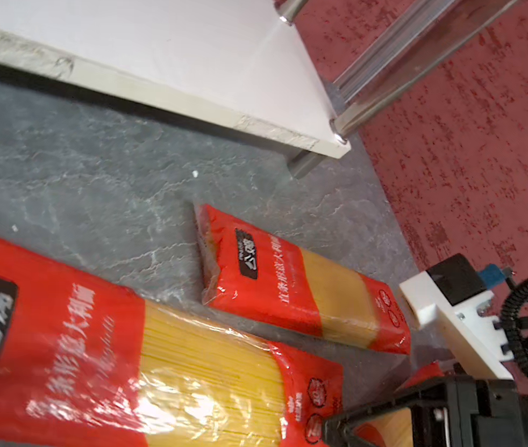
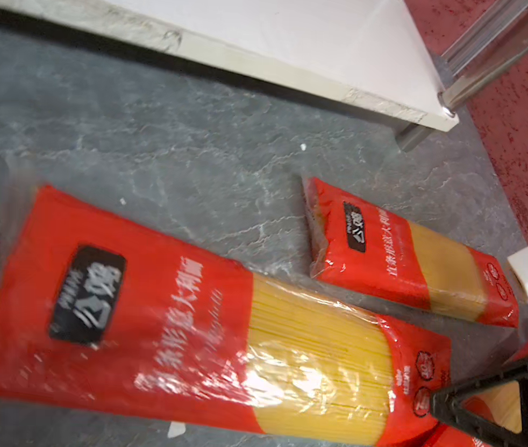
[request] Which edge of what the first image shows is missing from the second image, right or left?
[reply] right
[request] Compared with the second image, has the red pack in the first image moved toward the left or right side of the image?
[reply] left
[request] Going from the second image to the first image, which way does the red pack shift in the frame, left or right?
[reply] left
